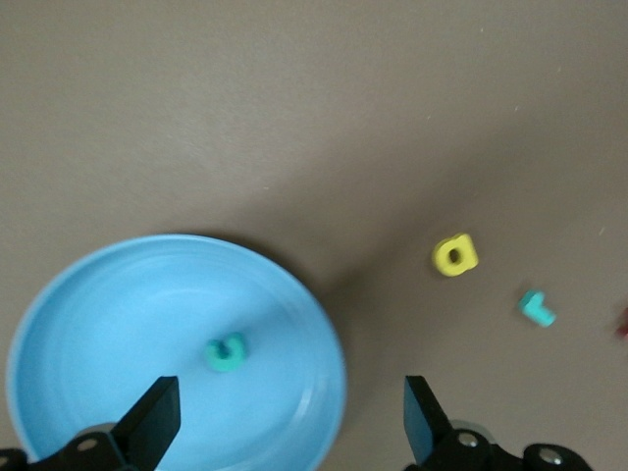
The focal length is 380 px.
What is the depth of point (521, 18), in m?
0.234
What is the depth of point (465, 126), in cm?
24.3
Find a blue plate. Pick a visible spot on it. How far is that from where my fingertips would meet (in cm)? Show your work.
Where the fingertips would meet: at (293, 383), depth ~ 16.4 cm
Blue plate: at (117, 305), depth ~ 23.6 cm
Ahead = object depth - fingertip depth = 23.6 - 16.4 = 7.2 cm
Right of the fingertips ~ -11.5 cm
Down from the fingertips ~ -2.1 cm
Distance = sqrt(ahead**2 + right**2 + down**2) = sqrt(7.2**2 + (-11.5)**2 + (-2.1)**2) = 13.7 cm
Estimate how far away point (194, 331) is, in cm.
24.5
